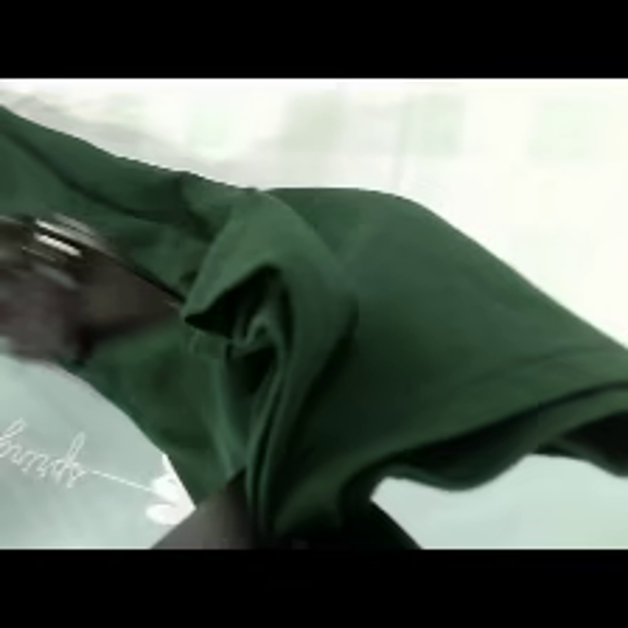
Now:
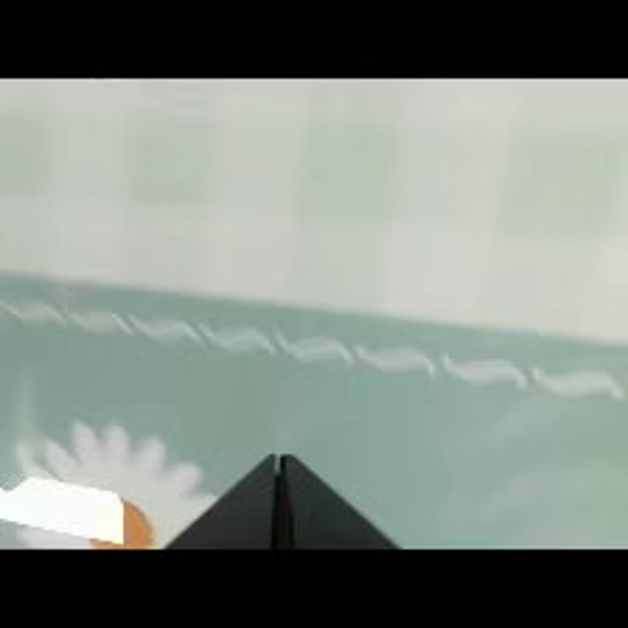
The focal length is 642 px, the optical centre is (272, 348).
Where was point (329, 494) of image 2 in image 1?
on the gripper
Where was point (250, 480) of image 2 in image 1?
on the gripper
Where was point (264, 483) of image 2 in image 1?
on the gripper
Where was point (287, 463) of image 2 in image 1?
on the gripper
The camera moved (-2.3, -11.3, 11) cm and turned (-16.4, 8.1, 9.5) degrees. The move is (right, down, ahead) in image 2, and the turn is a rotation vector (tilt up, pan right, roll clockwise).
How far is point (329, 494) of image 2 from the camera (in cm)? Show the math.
Same point in image 1: it moves with the camera, so can't triangulate
Depth by eye ~ 16.0 cm
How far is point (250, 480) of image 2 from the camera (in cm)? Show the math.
Same point in image 1: it moves with the camera, so can't triangulate
Depth by eye ~ 17.1 cm
